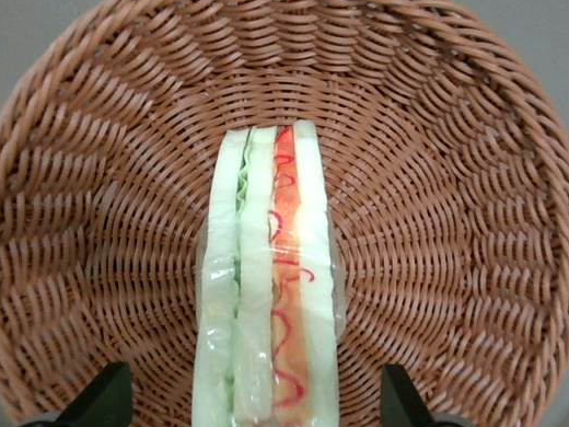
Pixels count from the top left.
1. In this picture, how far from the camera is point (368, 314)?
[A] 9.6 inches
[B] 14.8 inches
[A]
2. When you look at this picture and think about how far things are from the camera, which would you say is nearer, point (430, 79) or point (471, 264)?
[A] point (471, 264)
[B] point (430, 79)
[B]
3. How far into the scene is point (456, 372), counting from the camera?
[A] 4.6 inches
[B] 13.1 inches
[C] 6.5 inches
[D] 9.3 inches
[D]
